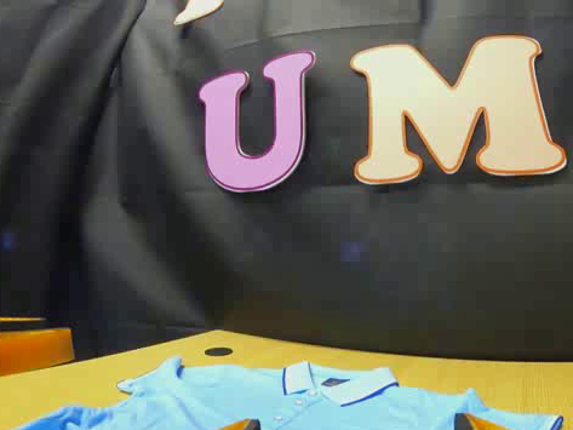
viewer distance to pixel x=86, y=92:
98.0 centimetres.
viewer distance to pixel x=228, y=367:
58.1 centimetres.
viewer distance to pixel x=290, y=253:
75.4 centimetres.
